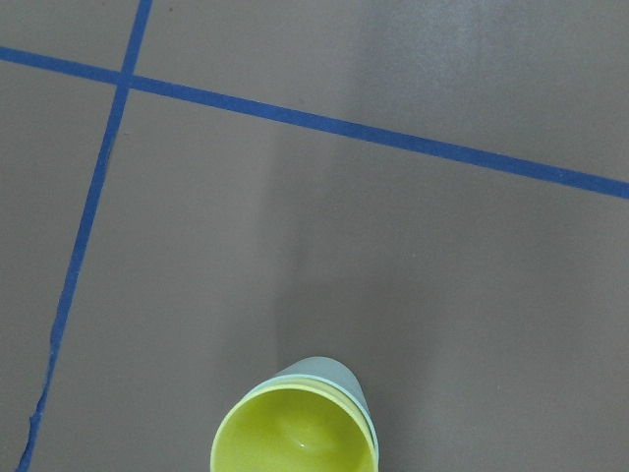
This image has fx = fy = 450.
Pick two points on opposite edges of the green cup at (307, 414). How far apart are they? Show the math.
Actual size ≈ 7.5 cm
Edges: (227, 414), (369, 414)
Size in the image = 369 − 227 = 142 px
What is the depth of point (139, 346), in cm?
32.5
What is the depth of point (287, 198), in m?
0.32
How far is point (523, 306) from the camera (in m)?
0.30
